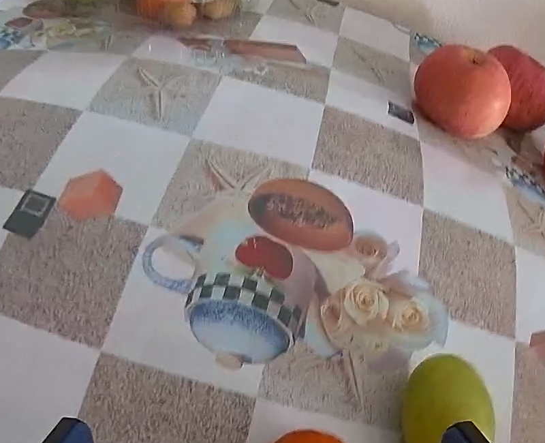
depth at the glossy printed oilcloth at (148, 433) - 139 mm.
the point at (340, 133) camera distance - 250 mm.
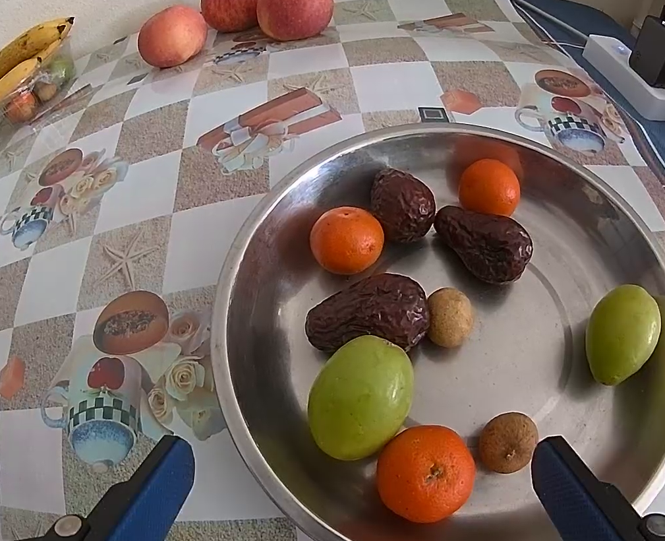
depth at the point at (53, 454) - 174 mm.
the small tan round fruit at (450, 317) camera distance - 174 mm.
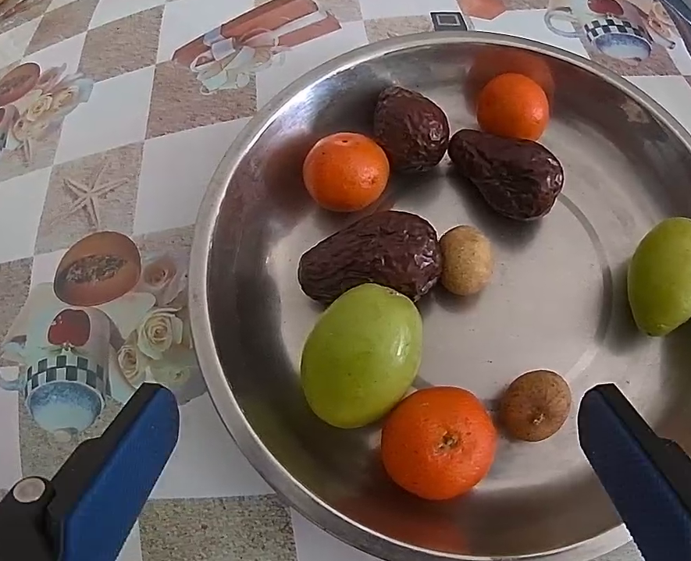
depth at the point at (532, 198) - 182 mm.
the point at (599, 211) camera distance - 204 mm.
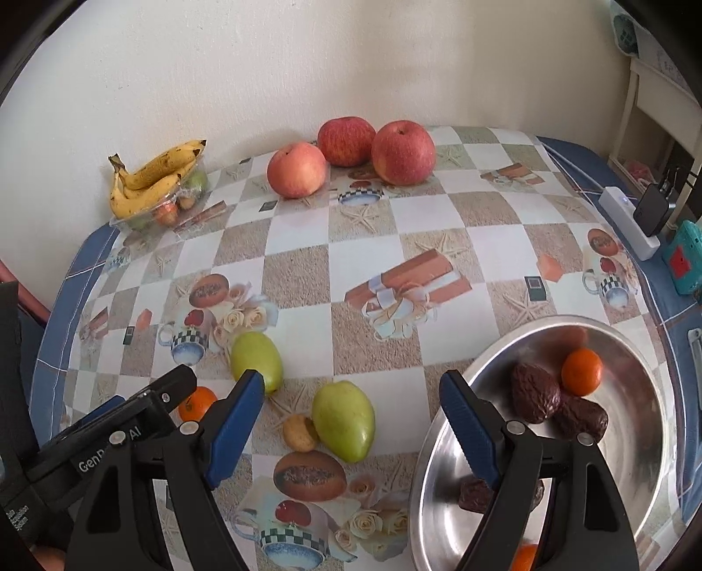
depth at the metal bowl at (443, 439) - 137 mm.
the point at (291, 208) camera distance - 300 mm.
